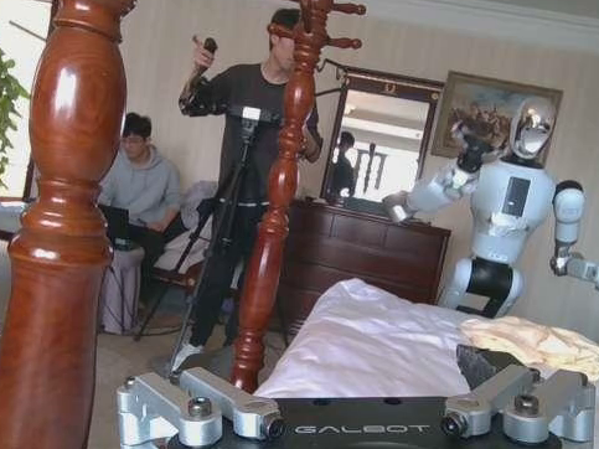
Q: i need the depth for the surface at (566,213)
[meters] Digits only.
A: 1.784
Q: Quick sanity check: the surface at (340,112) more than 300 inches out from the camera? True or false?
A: False
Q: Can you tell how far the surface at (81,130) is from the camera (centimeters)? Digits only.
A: 44.1
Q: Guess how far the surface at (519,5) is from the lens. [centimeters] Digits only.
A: 340.5
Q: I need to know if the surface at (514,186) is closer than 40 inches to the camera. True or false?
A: False
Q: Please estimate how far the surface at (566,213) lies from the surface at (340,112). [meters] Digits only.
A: 2.121
